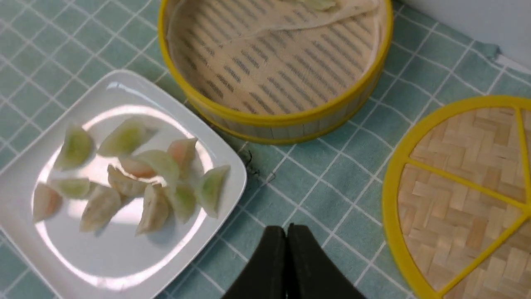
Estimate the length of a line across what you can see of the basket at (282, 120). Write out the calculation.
Physical size ~ 22.0 cm
Opposite edges: (170, 72), (381, 72)
Size in pixels = 381 - 170 = 211 px
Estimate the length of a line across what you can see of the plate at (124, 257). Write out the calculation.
Physical size ~ 23.8 cm
Opposite edges: (36, 272), (200, 120)
Size in pixels = sqrt((200 - 36)**2 + (272 - 120)**2) = 224 px
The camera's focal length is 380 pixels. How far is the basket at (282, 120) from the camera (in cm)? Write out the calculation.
Distance from the camera = focal length * physical size / size in pixels = 380 * 22.0 / 211 = 39.6 cm
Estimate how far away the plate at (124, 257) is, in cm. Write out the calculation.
Distance from the camera = focal length * physical size / size in pixels = 380 * 23.8 / 224 = 40.4 cm
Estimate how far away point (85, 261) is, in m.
0.409
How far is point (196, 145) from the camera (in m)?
0.436
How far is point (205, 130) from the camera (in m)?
0.432
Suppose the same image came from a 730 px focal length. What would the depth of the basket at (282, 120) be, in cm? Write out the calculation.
Distance from the camera = focal length * physical size / size in pixels = 730 * 22.0 / 211 = 76.1 cm
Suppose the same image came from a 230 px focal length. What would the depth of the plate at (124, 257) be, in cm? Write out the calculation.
Distance from the camera = focal length * physical size / size in pixels = 230 * 23.8 / 224 = 24.4 cm
